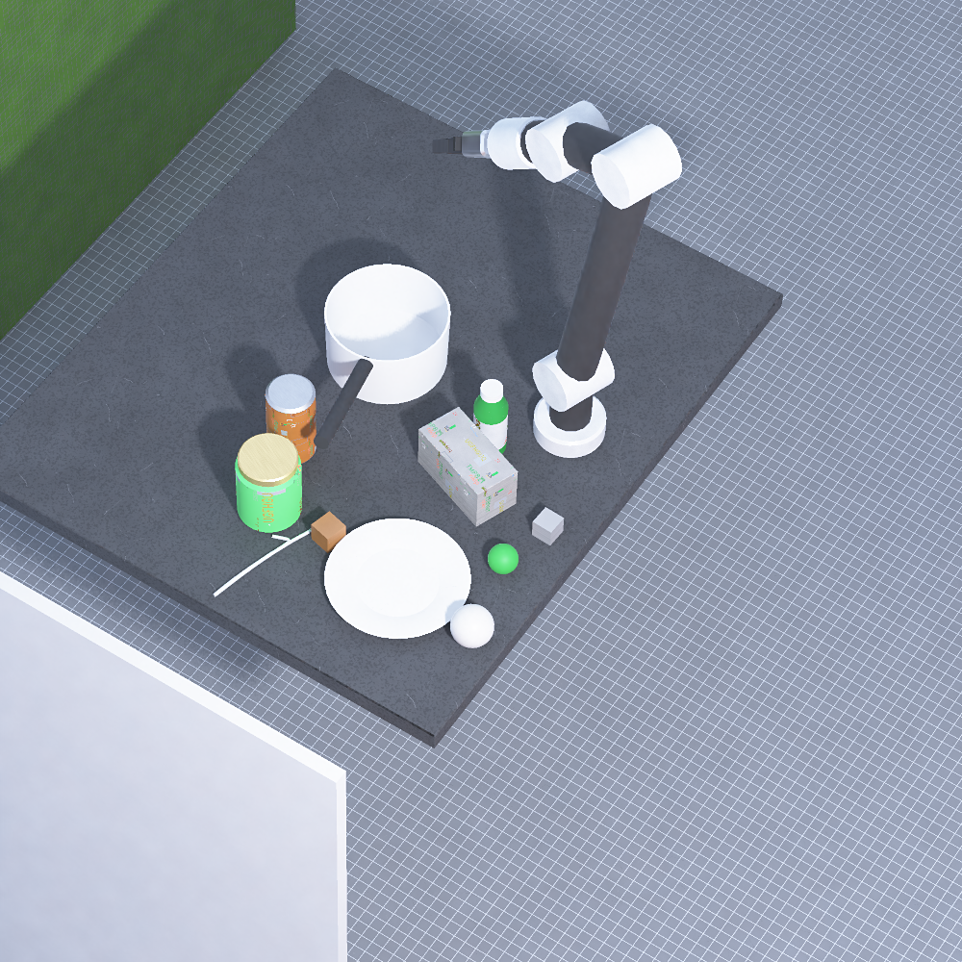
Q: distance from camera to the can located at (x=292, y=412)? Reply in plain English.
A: Looks like 4.71 m.
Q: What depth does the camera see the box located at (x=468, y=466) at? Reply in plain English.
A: It's roughly 4.73 m from the lens.
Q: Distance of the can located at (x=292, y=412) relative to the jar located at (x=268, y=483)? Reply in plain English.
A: Estimated: 0.11 m.
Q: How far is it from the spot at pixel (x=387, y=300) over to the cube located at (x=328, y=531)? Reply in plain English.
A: About 0.40 m apart.
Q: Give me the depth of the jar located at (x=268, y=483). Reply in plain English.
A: 4.66 m or so.
